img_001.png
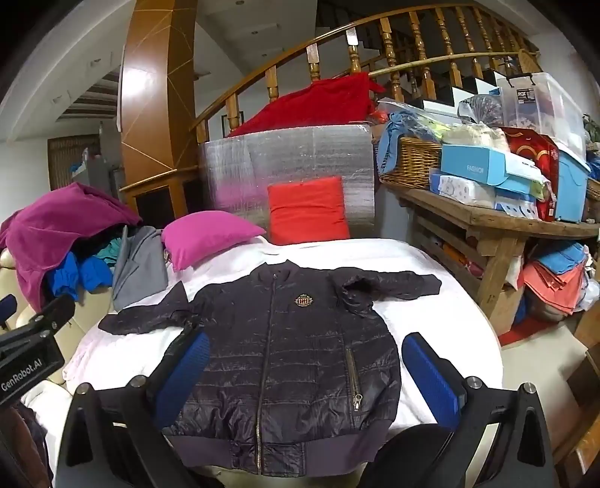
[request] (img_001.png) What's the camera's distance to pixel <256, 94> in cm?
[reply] Roughly 277.6 cm
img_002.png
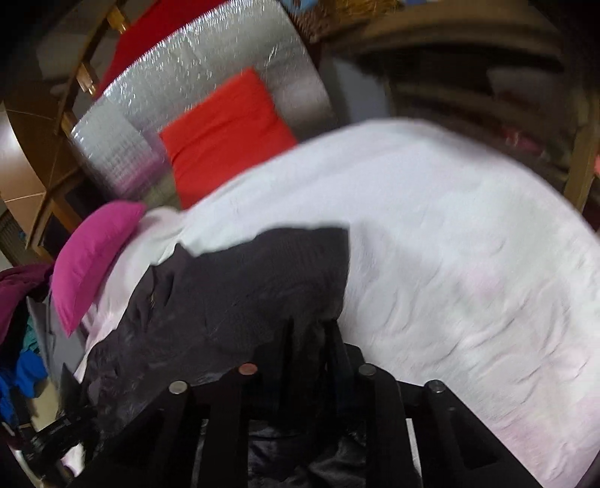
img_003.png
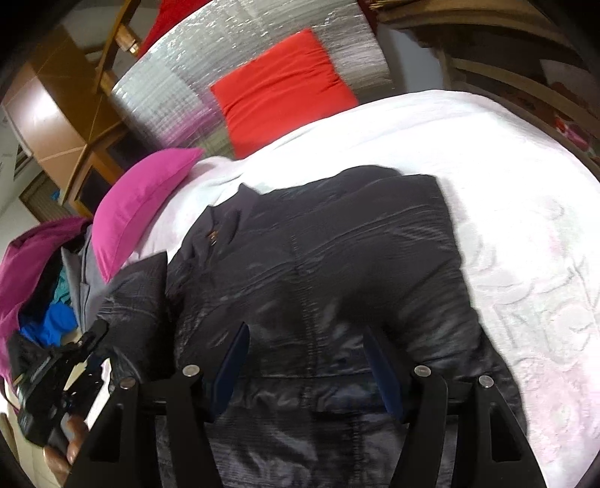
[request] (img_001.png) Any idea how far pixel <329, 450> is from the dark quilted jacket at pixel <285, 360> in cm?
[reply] Roughly 20.1 cm
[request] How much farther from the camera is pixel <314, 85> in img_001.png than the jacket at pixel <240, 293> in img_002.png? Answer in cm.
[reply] 80.5 cm
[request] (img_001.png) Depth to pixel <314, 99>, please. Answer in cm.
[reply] Roughly 103.5 cm
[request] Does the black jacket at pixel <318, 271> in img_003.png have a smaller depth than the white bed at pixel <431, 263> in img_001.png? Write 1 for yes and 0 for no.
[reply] 1
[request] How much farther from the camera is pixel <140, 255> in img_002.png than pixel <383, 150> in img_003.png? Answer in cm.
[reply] 15.8 cm
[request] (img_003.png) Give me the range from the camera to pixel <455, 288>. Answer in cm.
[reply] Roughly 10.1 cm
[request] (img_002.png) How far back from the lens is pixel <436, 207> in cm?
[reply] Roughly 21.2 cm
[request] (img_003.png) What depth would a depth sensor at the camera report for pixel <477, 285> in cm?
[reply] Roughly 14.6 cm
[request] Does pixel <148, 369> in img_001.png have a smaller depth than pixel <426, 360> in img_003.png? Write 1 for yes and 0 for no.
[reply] 0
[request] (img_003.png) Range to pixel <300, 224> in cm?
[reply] Roughly 22.4 cm
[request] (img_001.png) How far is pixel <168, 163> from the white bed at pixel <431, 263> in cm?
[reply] Roughly 133.0 cm
